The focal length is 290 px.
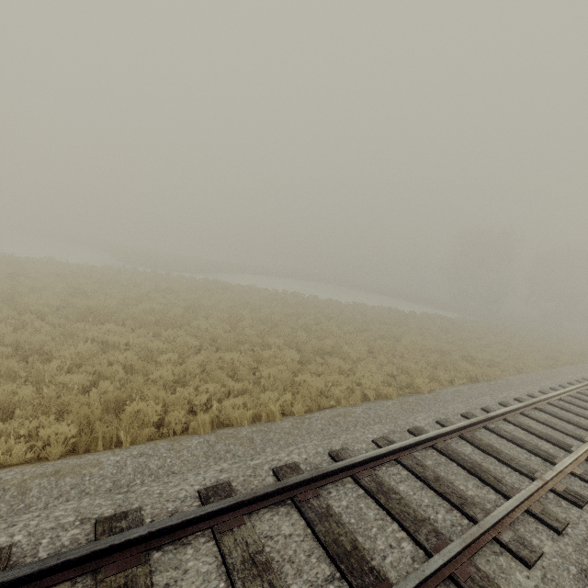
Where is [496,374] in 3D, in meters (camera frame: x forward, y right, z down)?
(11.64, 8.02, 3.18)

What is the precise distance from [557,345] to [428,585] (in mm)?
29862

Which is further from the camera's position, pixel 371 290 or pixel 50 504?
pixel 371 290

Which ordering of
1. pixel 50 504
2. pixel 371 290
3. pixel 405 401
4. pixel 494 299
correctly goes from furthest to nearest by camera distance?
pixel 371 290 → pixel 494 299 → pixel 405 401 → pixel 50 504

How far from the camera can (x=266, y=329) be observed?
13266 mm

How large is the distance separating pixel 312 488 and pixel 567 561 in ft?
10.8

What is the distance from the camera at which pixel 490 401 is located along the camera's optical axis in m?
8.71

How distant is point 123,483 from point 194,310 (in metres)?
11.2

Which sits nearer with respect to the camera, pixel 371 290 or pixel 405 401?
pixel 405 401

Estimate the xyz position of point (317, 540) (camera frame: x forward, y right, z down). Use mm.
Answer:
(3383, 270, 2838)

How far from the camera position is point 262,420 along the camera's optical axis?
6.02 meters

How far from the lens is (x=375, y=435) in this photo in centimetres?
577

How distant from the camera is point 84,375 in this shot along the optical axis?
665 centimetres

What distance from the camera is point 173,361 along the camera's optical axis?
827 centimetres

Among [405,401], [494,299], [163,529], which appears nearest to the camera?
[163,529]

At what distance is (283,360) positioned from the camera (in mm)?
10148

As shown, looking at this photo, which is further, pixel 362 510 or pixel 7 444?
pixel 7 444

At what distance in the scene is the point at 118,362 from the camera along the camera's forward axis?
8094mm

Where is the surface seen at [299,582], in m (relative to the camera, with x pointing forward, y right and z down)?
(2.92, 0.05, 2.86)

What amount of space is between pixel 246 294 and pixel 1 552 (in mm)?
19814

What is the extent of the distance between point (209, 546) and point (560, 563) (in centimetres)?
430
